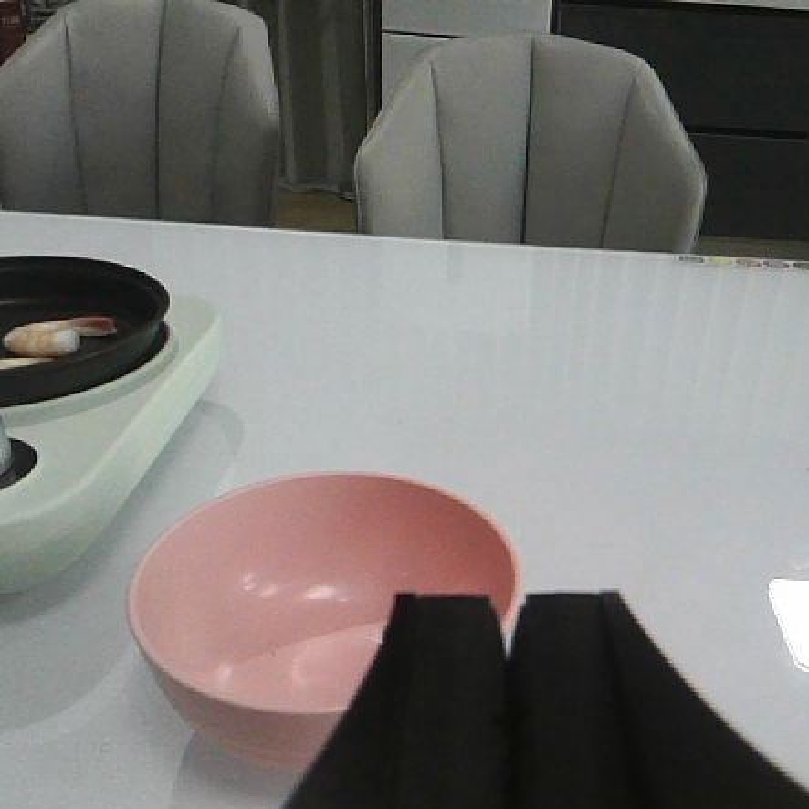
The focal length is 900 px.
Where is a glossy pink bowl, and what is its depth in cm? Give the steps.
Pixel: (324, 605)
Opposite edges: (167, 694), (458, 498)
Apparent size = √((458 - 167)² + (694 - 498)²) = 351 px
Actual size ≈ 13.0 cm
Distance = focal length · actual size / apparent size = 900 · 13.0 / 351 = 33.3 cm
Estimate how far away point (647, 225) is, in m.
1.260
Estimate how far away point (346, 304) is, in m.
0.769
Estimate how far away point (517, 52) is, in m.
1.334
